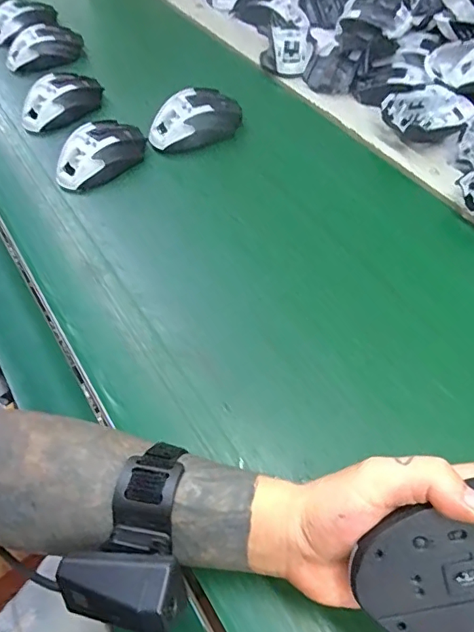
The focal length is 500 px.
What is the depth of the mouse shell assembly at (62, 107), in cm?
66.2
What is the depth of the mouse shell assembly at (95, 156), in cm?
58.8
